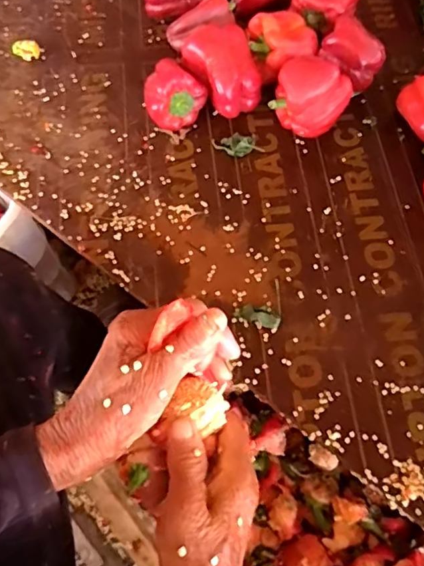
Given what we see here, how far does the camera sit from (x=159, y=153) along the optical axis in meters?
0.539

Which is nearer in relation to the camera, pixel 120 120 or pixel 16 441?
pixel 16 441

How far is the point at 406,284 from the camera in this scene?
47.6 cm

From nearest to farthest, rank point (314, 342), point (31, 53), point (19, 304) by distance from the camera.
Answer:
point (19, 304)
point (314, 342)
point (31, 53)

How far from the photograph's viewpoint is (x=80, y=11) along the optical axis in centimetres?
61.6

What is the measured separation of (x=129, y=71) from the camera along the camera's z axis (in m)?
0.580

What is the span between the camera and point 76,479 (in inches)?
10.75

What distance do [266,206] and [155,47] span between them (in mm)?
258

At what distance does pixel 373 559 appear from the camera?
0.446 meters

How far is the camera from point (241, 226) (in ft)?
1.657

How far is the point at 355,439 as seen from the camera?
16.76 inches

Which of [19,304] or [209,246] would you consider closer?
[19,304]

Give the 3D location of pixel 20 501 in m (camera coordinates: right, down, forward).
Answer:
(-0.098, 0.112, 0.263)

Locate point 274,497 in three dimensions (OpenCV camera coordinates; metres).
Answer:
(0.064, 0.218, 0.515)

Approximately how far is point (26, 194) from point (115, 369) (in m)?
0.325

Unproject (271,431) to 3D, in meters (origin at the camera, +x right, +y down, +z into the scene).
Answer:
(0.060, 0.149, 0.506)

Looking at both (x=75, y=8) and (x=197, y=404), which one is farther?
(x=75, y=8)

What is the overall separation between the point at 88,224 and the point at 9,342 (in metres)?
0.162

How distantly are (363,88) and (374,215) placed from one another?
0.159 m

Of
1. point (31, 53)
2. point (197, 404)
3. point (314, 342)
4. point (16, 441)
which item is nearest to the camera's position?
point (16, 441)

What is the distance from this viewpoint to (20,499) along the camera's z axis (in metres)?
0.262

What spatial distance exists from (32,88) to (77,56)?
70mm

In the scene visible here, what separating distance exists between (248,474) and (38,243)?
0.435 meters
